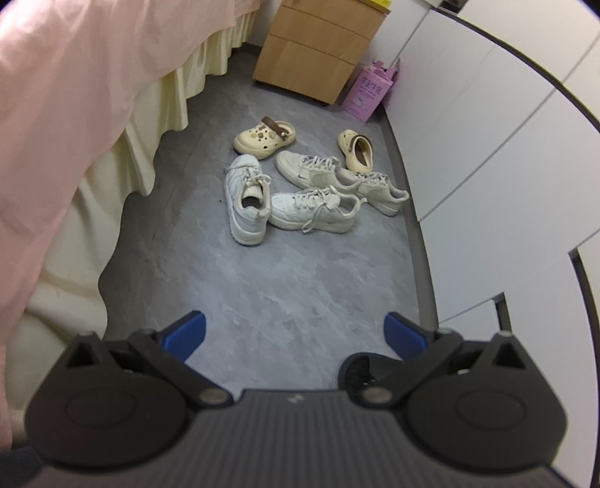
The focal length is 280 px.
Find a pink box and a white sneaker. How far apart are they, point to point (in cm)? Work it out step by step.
Pink box: pixel (374, 82), depth ≈ 112.1 cm
White sneaker: pixel (246, 185), depth ≈ 67.0 cm
Offset in the image plane ≈ 80.7 cm
Depth offset = 112.1 - 67.0 = 45.1 cm
Distance = sqrt(offset in the image plane^2 + depth offset^2) = sqrt(80.7^2 + 45.1^2) = 92.4 cm
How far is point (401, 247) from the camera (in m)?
0.92
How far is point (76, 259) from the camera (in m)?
0.30
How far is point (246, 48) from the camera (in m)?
1.26
